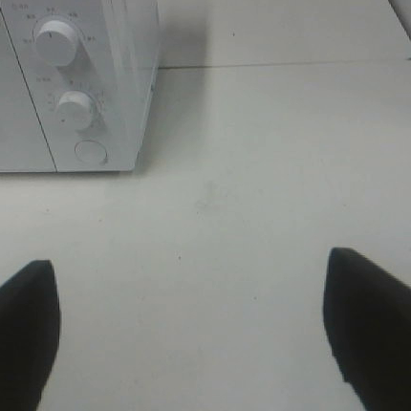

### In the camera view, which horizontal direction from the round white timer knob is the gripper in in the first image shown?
Right

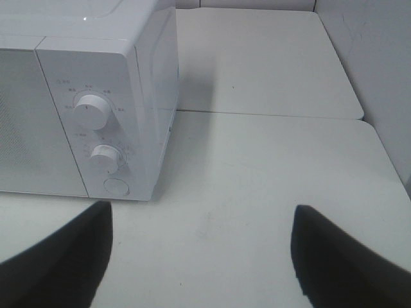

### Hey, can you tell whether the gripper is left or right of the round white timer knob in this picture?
Right

